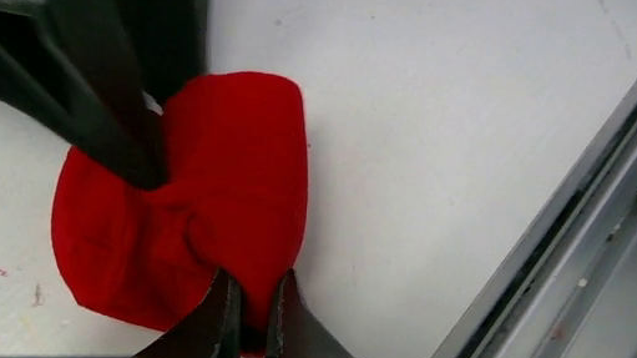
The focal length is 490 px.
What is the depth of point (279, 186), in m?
0.137
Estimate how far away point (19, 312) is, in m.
0.156
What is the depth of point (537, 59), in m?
0.234
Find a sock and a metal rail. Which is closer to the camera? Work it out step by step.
Sock: at (200, 203), depth ≈ 13.7 cm
Metal rail: at (586, 291), depth ≈ 18.7 cm
Compare the depths: 13.7 < 18.7
Closer: sock
